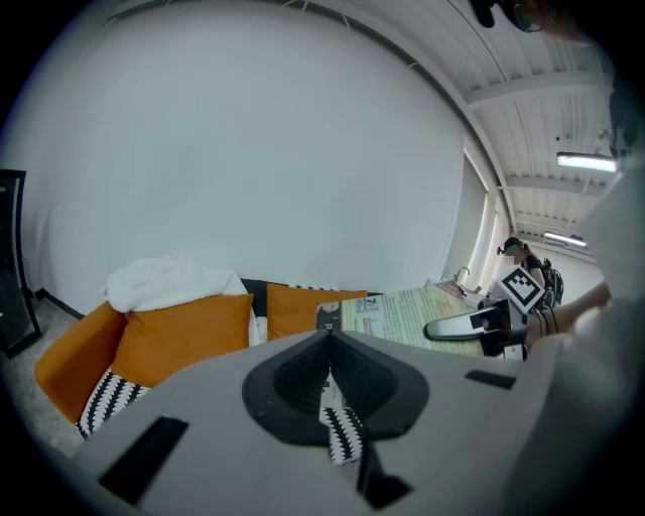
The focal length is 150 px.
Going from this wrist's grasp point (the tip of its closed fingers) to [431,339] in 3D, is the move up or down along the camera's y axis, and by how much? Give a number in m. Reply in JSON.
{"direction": "down", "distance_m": 0.061}

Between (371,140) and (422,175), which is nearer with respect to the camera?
(371,140)

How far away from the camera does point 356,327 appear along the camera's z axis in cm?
22.4

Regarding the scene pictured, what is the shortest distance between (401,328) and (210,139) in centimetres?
95.0

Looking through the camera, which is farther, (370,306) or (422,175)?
(422,175)

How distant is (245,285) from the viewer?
25.64 inches

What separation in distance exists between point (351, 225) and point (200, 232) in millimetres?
763

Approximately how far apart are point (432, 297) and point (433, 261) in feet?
4.288

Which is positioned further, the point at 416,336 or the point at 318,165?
the point at 318,165

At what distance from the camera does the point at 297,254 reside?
2.513 ft

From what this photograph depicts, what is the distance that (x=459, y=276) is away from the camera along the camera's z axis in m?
1.356

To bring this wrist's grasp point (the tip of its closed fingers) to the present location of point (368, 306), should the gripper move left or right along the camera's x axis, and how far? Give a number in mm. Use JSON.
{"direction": "right", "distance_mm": 67}

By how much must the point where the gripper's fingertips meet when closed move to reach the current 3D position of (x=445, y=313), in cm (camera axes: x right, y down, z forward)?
(17.4, 3.2, 7.4)

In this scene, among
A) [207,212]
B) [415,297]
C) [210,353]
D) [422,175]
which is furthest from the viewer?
[422,175]

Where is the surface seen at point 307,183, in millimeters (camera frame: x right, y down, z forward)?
(-79, -360, 705)

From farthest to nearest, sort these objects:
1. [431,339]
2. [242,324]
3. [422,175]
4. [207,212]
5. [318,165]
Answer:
[422,175] → [318,165] → [207,212] → [242,324] → [431,339]

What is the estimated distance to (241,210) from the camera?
2.051ft

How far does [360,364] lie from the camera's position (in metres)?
0.071

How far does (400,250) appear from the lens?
1021 mm

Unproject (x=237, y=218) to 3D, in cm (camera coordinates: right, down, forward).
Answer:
(-39.3, -17.6, 62.6)

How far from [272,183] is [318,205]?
0.811 ft

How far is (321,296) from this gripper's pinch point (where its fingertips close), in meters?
0.615

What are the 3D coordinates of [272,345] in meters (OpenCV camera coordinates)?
(-0.031, 0.054, 0.083)

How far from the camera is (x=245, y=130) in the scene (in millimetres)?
541

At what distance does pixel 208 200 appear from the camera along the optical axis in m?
0.561

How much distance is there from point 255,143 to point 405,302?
2.714 feet

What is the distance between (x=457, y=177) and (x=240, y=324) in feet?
6.775
